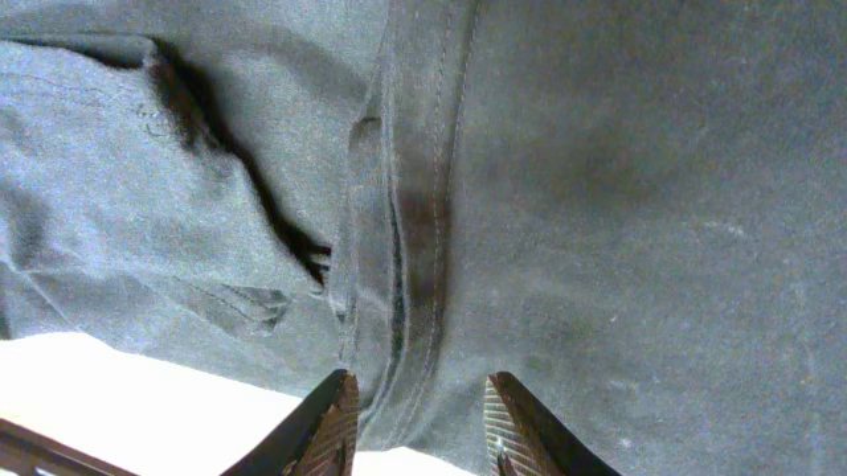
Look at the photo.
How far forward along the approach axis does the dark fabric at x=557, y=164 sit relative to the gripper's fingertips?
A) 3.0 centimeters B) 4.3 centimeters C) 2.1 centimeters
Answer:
B
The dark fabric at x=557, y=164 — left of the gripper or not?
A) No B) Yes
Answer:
A
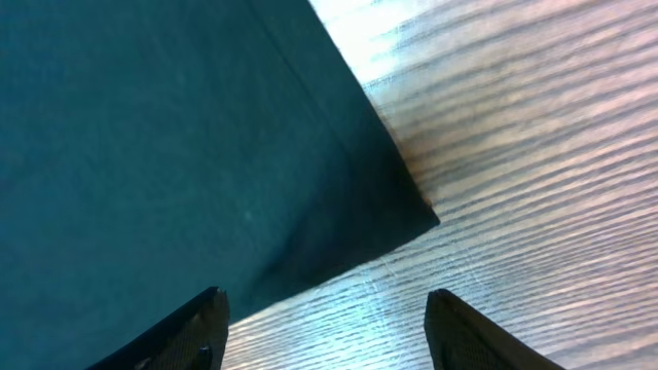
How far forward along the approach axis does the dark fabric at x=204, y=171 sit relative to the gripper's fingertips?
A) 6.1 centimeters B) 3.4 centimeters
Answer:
A
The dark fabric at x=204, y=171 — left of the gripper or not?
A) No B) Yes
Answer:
B
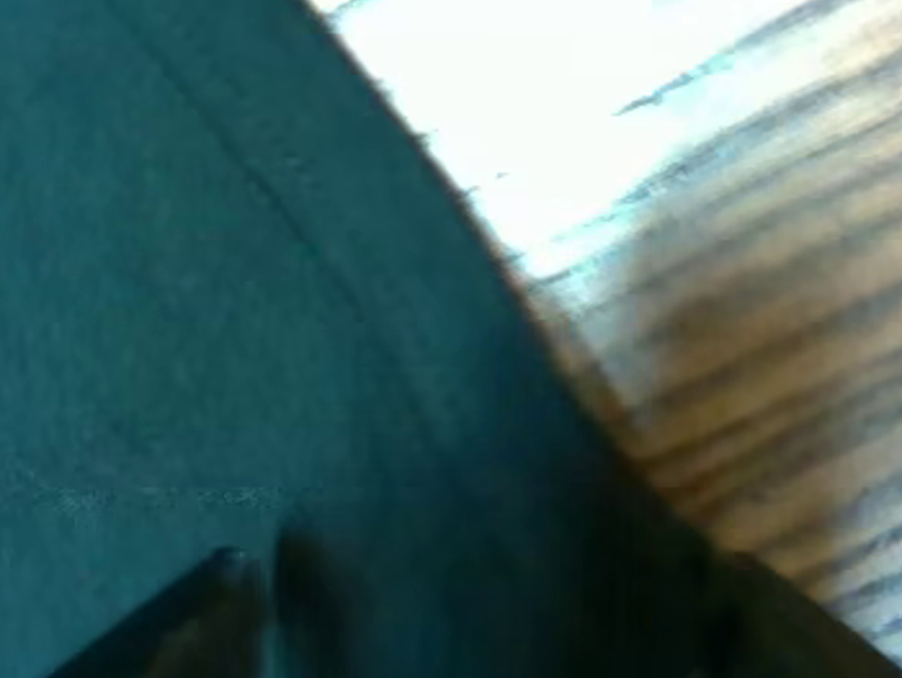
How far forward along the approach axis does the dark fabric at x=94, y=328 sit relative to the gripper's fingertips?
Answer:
2.8 centimeters
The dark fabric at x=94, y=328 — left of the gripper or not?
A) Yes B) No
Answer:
A
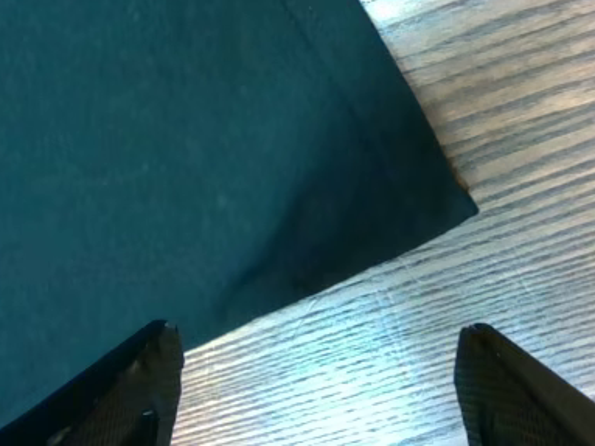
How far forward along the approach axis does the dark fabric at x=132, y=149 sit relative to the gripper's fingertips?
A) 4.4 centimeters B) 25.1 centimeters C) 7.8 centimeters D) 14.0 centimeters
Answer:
C
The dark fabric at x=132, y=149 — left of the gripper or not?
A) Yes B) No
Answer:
A
